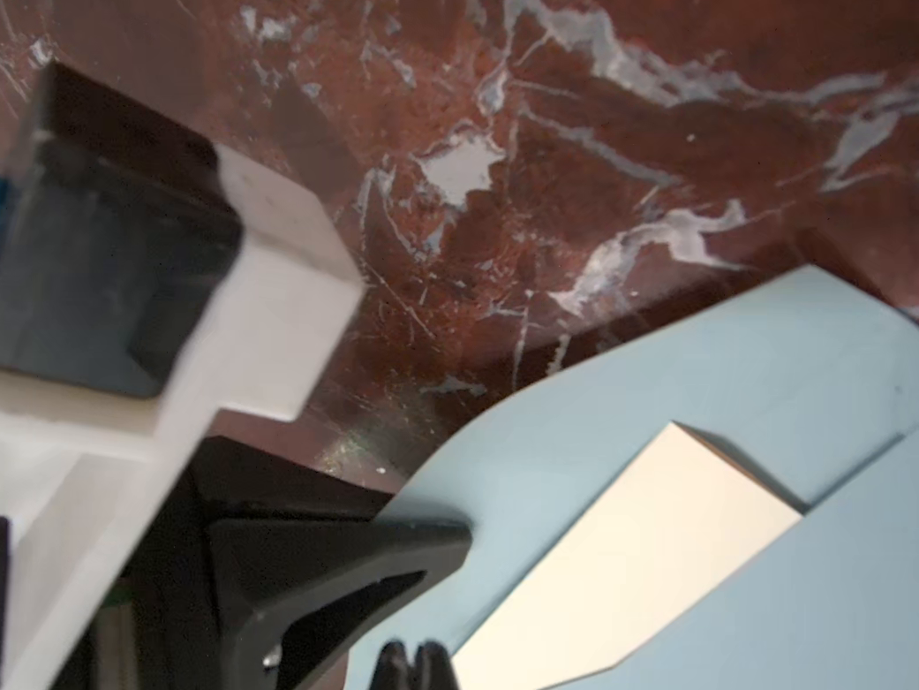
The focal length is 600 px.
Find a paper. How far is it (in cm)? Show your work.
Position in the image: (684, 519)
Endpoints: (569, 530), (652, 635)
Size in the image = √((652 − 569)² + (635 − 530)²) = 134 px
Actual size ≈ 3.4 cm
Depth = focal length × actual size ÷ size in the image = 600 × 3.4 ÷ 134 = 15.2 cm
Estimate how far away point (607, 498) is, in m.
0.149
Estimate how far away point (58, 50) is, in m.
0.209
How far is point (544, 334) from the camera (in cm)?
14.6
